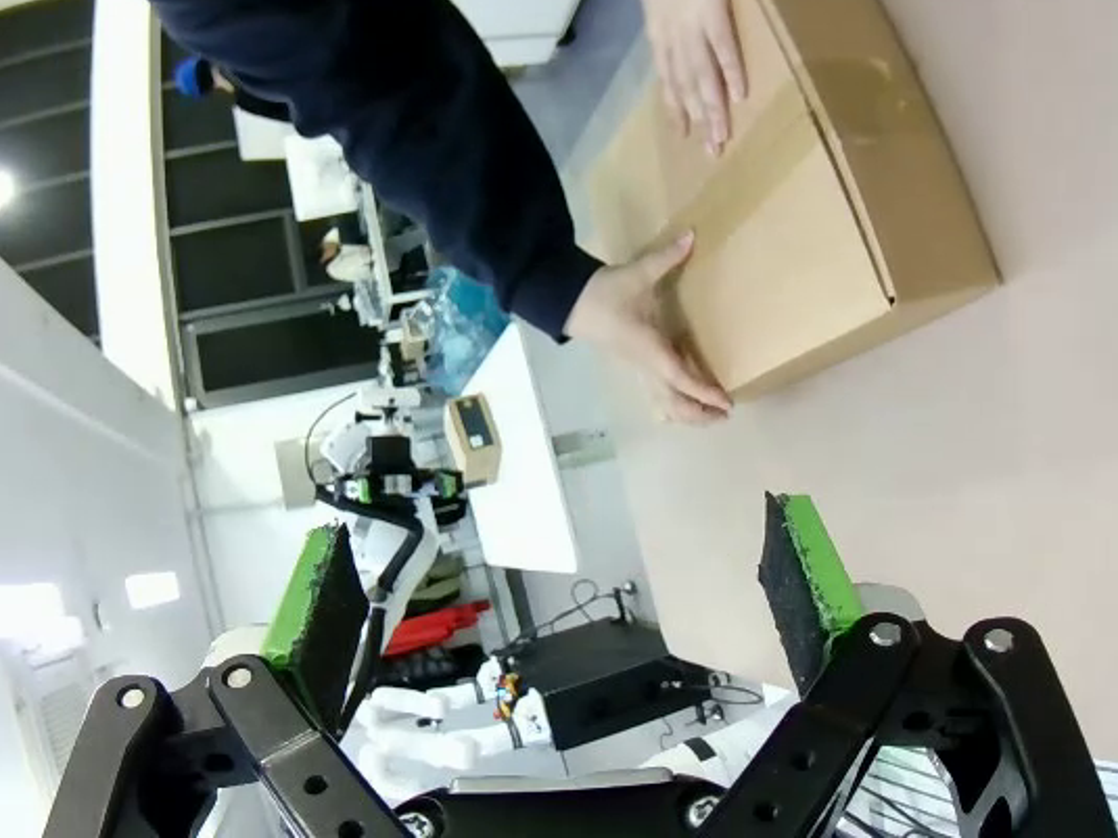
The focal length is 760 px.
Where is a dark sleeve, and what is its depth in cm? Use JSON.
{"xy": [381, 70], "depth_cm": 59.0}
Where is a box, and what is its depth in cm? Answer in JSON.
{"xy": [469, 421], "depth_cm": 217.0}
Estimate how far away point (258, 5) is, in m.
0.54
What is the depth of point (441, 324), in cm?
377.4
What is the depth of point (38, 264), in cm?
437.3
